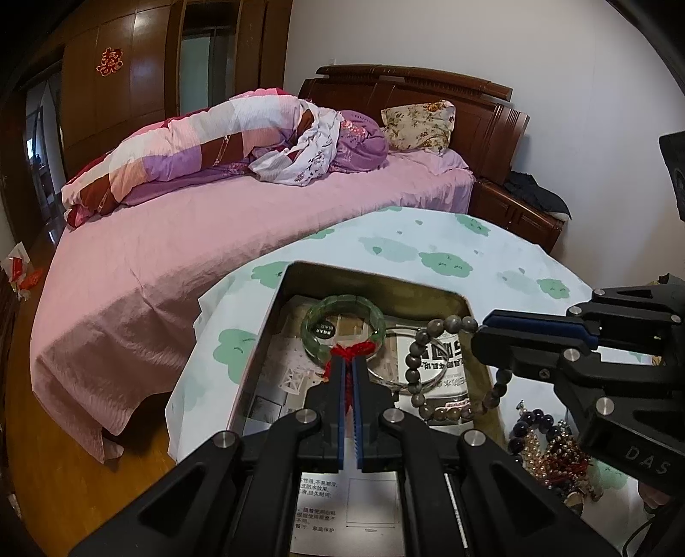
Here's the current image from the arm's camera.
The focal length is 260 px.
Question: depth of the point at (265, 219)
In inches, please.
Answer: about 24.7 in

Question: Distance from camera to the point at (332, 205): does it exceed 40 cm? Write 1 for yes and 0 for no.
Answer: 1

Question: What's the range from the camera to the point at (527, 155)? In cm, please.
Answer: about 112.2 cm

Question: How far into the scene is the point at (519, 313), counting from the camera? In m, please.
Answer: about 0.102 m

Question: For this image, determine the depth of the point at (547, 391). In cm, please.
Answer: about 18.0 cm

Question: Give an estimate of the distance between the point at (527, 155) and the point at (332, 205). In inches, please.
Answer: about 52.3 in

